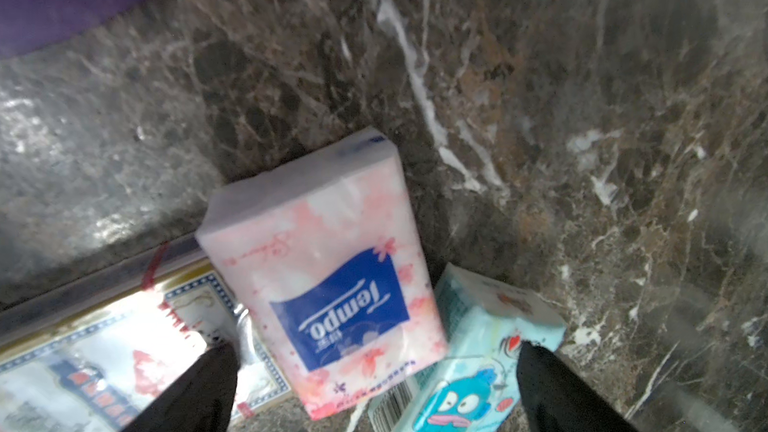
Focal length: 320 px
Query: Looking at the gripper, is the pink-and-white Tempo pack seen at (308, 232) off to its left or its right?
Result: Left.
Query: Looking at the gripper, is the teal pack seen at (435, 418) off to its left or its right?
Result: Right.
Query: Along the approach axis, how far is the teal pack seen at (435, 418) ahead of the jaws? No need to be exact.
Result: About 6 millimeters.
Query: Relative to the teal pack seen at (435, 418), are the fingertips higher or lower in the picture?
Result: Higher.
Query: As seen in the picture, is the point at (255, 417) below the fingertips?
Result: Yes.
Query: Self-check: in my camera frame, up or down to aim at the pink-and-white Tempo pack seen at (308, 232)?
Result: Up.
